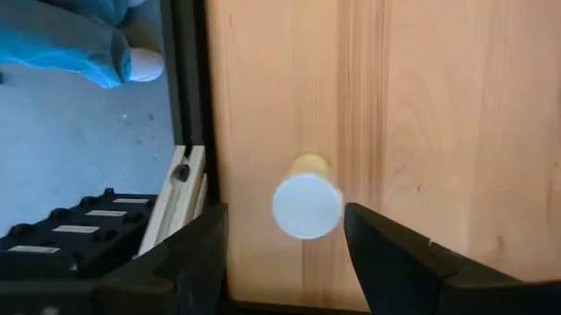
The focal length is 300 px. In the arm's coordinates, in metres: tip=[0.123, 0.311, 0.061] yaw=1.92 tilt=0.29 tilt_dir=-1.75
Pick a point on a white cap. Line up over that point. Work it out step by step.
White cap: pixel (307, 204)
Where the gripper would land: (297, 211)
Offset right in the image ≈ 0.003 m
Offset up in the image ≈ 0.003 m
Image right, in the arm's axes = (cos(yaw), sin(yaw)) = (cos(1.92), sin(1.92)) = (-0.342, 0.940)
Image up, in the arm's axes = (-sin(yaw), cos(yaw)) = (-0.940, -0.342)
Move = offset right × image right + offset up × image up = 0.003 × (-0.342, 0.940) + 0.003 × (-0.940, -0.342) = (-0.004, 0.002) m
New position = tip + move = (0.123, 0.311) + (-0.004, 0.002) = (0.119, 0.313) m
Distance to move = √((-0.004)² + 0.002²) = 0.004 m
Lined up to begin with (within 0.02 m)? 0.004 < 0.02, so yes
